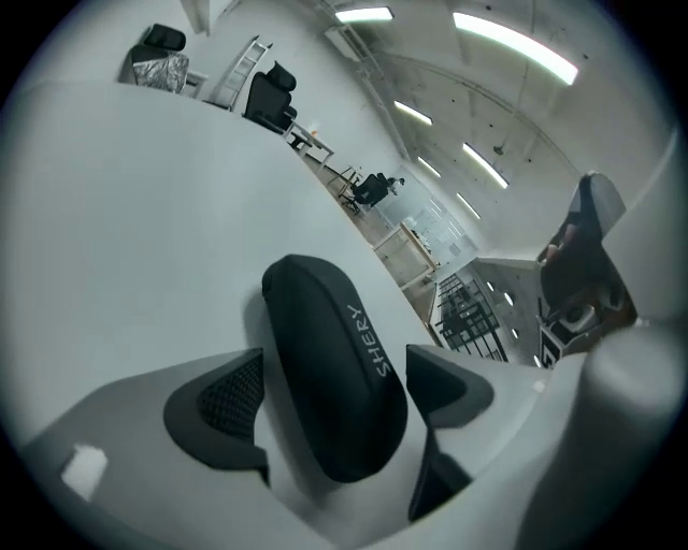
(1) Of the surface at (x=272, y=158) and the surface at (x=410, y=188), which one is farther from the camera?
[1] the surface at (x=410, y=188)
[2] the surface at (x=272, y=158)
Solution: [1]
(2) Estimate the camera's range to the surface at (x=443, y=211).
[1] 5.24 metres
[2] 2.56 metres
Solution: [1]
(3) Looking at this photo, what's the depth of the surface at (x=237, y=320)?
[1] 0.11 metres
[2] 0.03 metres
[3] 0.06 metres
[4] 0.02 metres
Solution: [1]
